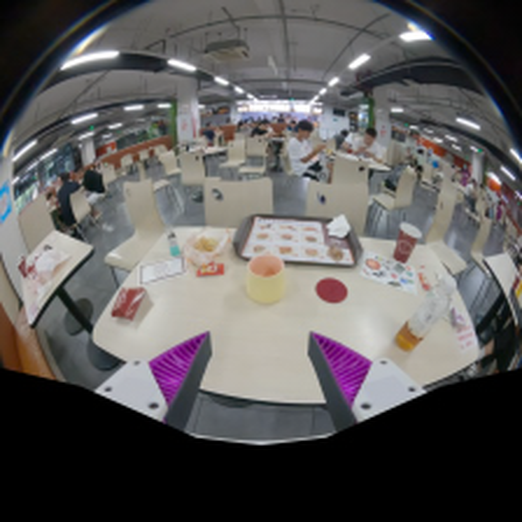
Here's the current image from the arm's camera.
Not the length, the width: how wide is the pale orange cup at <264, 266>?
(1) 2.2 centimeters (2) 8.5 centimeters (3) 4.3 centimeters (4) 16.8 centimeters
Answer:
(2) 8.5 centimeters
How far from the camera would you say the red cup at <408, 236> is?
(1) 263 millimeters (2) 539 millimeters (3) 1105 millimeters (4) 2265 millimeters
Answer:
(2) 539 millimeters
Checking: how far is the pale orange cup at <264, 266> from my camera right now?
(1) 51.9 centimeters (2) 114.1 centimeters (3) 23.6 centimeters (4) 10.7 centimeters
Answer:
(1) 51.9 centimeters
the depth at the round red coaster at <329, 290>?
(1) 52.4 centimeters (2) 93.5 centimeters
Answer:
(1) 52.4 centimeters
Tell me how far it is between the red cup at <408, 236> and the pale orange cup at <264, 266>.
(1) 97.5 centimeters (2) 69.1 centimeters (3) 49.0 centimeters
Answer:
(3) 49.0 centimeters
